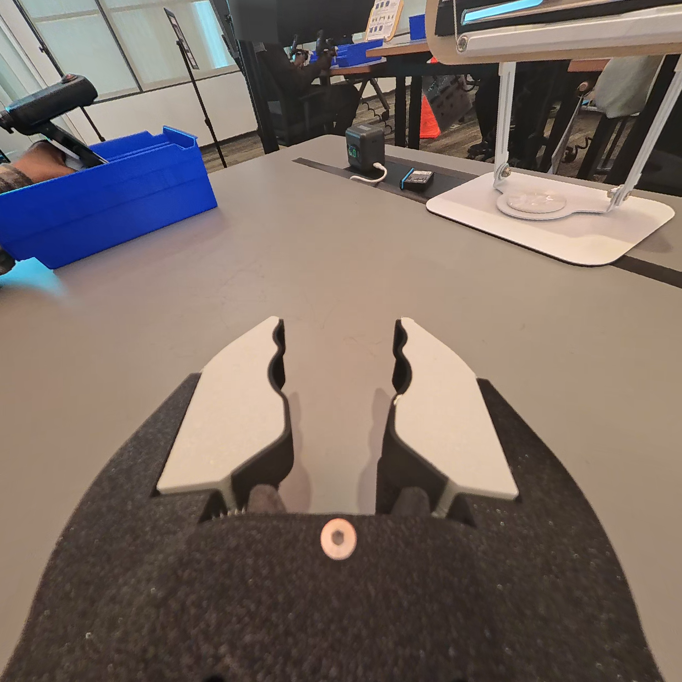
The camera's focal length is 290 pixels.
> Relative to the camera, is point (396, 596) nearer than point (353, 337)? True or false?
True.
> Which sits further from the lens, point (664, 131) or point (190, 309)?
Point (664, 131).
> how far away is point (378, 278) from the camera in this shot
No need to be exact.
30 cm.
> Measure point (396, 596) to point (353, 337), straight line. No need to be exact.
21 cm.
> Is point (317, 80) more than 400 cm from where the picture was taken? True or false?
False.
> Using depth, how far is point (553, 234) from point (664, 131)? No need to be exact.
85 cm.
